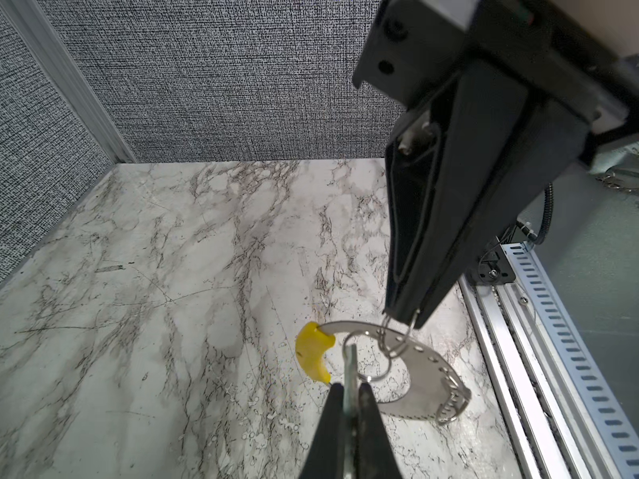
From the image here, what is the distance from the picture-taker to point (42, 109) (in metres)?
0.585

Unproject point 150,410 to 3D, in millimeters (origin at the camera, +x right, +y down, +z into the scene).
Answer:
(-191, 184, 325)

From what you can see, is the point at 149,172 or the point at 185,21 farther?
the point at 149,172

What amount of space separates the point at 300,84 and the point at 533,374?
2.068 ft

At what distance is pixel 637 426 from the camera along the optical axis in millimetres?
248

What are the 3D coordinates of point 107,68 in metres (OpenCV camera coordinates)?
(-0.430, -0.328, 0.611)

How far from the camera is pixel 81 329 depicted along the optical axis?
1.327ft

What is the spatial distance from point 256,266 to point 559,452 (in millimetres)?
433

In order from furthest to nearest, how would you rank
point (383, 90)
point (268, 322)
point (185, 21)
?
point (185, 21), point (268, 322), point (383, 90)

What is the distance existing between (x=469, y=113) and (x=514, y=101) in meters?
0.013

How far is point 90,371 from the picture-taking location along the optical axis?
364mm

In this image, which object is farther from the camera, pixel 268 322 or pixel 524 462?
pixel 268 322

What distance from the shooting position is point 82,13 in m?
0.550

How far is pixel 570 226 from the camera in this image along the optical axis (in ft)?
1.423

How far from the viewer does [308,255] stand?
45.0 cm

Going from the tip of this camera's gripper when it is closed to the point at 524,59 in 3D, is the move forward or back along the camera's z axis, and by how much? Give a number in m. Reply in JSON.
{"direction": "back", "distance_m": 0.022}

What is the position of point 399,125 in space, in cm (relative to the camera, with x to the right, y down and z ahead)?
(3.7, -4.8, 11.9)

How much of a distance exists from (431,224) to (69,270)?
0.591 m

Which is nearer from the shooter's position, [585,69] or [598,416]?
[585,69]

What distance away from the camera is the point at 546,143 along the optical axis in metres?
0.074

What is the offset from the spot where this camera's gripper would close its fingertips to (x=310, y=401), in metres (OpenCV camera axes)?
(-0.018, 0.122, 0.216)

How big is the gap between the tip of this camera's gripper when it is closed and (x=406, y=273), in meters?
0.047

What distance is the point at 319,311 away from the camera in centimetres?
38.1

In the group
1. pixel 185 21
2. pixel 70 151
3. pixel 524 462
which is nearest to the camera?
pixel 524 462

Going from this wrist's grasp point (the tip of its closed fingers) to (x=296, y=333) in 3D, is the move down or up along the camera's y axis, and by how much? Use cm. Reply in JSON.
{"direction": "down", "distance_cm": 6.7}

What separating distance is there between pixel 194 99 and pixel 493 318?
2.337 ft

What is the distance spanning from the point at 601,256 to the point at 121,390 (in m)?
0.709
